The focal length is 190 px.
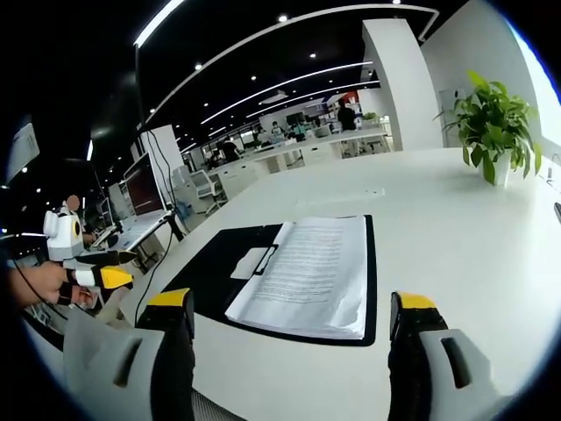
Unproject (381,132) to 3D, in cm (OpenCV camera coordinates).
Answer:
(130.1, -115.0, 215.6)

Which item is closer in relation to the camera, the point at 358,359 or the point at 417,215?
the point at 358,359

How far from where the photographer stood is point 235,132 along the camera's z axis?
5263 millimetres

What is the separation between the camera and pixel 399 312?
0.234 ft

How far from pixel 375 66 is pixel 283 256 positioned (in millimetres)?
3305

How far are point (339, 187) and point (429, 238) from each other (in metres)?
0.41

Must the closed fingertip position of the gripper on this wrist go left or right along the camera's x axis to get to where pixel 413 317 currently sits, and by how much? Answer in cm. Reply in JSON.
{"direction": "right", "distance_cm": 5.5}

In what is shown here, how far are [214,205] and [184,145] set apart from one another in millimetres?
3110

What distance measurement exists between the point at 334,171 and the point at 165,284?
0.84 metres

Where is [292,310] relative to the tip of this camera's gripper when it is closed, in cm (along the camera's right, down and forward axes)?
(0.2, 7.7, 11.6)

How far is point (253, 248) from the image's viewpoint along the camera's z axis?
0.45 meters

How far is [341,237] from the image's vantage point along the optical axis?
1.227 ft

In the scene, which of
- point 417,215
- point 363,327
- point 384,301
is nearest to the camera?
point 363,327

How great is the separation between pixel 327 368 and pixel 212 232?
587mm

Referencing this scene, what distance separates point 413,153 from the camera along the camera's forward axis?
82.0 centimetres

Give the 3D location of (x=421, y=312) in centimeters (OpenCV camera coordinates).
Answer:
(6.5, 4.8, 6.4)

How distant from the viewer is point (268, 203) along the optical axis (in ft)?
2.36

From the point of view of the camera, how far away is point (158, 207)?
57.3cm

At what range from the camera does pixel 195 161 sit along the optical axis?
16.068ft

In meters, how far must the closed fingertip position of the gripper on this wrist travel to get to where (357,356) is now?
0.14

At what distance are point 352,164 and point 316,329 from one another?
34.15 inches

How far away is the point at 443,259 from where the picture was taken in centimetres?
22.4

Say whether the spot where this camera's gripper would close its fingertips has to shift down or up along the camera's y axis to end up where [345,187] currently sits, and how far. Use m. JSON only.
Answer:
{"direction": "up", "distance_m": 0.161}

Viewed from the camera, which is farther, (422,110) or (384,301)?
(422,110)

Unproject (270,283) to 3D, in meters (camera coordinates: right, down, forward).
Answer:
(-0.031, 0.120, 0.305)

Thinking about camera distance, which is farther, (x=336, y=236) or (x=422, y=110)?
(x=422, y=110)

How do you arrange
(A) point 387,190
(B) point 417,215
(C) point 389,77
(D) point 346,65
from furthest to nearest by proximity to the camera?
(D) point 346,65 > (C) point 389,77 > (A) point 387,190 > (B) point 417,215
